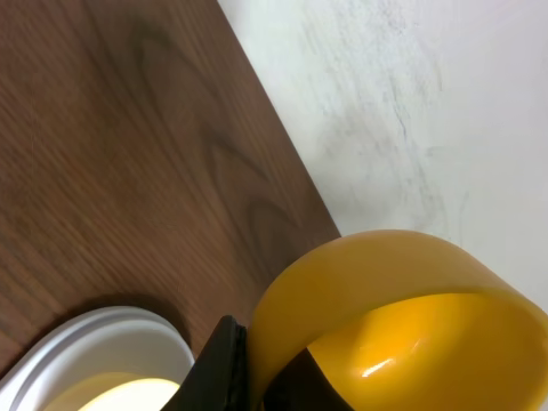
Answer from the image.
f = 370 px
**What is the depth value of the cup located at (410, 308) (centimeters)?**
9.9 cm

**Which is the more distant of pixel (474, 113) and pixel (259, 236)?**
pixel (259, 236)

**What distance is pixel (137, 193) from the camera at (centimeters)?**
30.4 cm

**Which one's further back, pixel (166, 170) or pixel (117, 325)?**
pixel (166, 170)

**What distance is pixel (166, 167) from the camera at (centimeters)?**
32.5 cm

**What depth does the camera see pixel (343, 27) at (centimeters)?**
32.8 cm

